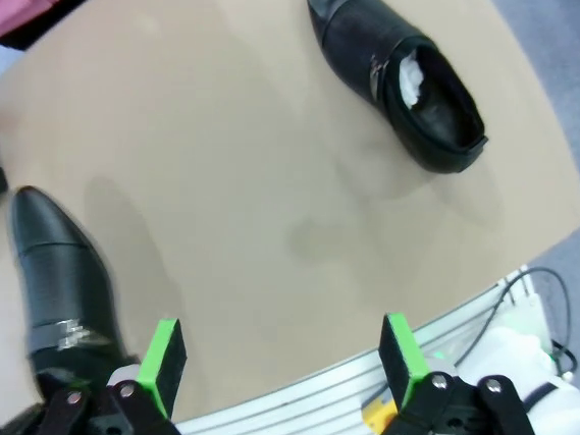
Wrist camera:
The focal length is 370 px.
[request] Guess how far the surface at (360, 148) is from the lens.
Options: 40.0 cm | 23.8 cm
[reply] 40.0 cm
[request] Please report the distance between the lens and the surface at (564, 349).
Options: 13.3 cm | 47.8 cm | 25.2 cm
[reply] 47.8 cm
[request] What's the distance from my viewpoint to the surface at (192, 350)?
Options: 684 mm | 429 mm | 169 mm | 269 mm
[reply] 429 mm
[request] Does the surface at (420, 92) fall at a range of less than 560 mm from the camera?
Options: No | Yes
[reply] Yes
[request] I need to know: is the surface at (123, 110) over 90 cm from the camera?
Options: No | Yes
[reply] No
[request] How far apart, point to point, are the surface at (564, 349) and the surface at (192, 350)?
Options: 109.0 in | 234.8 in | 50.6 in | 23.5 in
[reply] 23.5 in
